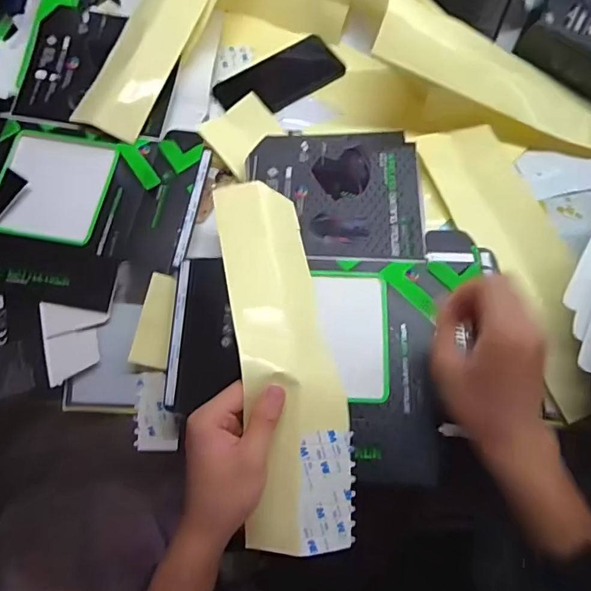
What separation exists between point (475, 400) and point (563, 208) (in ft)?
1.041

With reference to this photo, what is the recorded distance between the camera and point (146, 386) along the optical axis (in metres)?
0.489

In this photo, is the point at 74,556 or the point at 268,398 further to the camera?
the point at 74,556

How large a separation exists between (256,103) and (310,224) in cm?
19.3

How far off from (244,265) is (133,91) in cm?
27.2

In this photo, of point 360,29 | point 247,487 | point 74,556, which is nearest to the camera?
point 247,487

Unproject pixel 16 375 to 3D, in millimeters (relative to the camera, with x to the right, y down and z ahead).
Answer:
(-278, 80, 480)

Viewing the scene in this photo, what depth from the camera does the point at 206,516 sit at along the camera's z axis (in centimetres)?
34.9

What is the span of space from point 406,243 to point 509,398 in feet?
0.657

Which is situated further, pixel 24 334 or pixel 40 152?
pixel 40 152

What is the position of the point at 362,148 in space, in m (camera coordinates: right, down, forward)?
(0.076, -0.166, 0.544)

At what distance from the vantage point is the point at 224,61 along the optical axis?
0.627 m

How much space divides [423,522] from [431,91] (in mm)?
601

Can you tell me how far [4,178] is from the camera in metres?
0.538

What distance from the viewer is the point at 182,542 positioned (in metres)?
0.353

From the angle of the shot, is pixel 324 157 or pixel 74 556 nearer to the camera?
pixel 324 157

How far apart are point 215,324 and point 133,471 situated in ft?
2.118

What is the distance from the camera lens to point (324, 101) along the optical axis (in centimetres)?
60.2

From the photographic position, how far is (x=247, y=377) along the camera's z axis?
0.384 metres

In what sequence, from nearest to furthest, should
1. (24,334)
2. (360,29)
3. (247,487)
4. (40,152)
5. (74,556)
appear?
1. (247,487)
2. (24,334)
3. (40,152)
4. (360,29)
5. (74,556)

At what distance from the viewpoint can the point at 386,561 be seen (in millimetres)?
722

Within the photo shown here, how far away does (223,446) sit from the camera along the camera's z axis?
0.357 meters

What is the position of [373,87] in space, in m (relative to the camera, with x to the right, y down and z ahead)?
(0.097, -0.261, 0.603)
